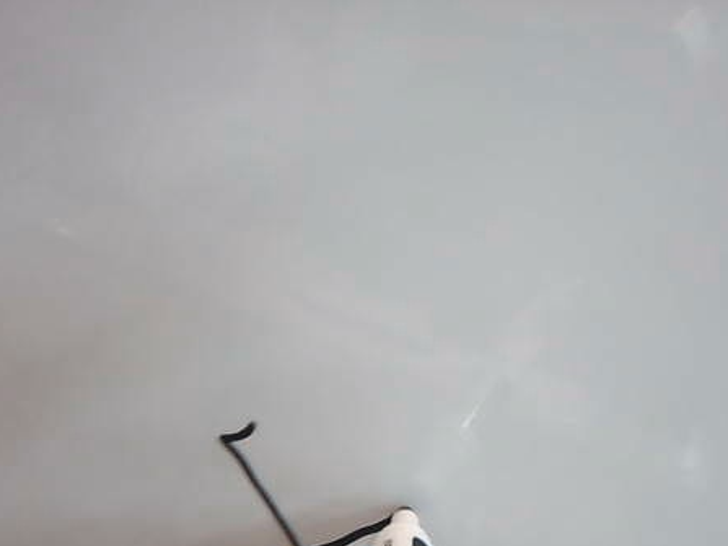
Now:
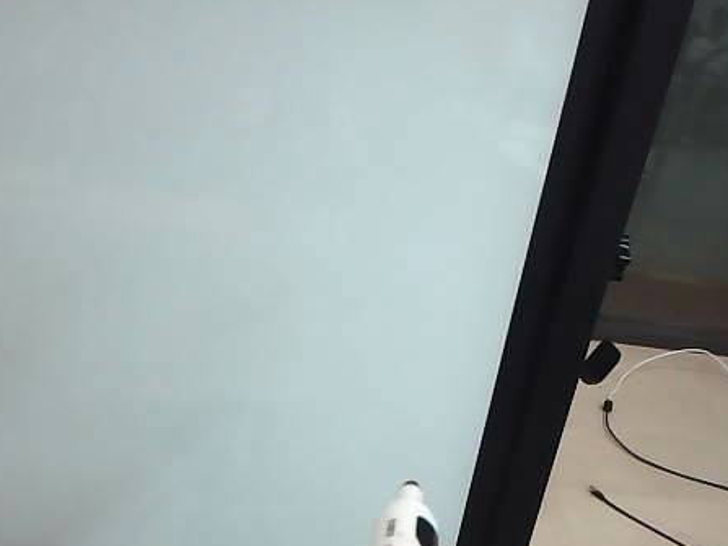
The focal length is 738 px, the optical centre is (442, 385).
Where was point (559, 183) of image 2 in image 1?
out of view
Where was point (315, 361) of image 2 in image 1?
out of view
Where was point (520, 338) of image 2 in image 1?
out of view
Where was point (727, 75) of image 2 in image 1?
out of view
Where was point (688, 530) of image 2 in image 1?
out of view
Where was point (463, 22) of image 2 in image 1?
out of view
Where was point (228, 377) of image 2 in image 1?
out of view
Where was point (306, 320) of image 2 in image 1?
out of view
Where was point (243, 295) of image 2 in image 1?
out of view
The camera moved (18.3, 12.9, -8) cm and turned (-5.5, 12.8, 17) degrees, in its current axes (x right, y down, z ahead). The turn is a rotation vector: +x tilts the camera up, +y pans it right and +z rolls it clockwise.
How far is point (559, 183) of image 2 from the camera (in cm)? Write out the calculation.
Same point in image 1: out of view, so can't triangulate
Depth ≈ 31.4 cm
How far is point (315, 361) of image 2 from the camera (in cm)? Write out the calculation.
Same point in image 1: out of view, so can't triangulate
Depth ≈ 34.3 cm
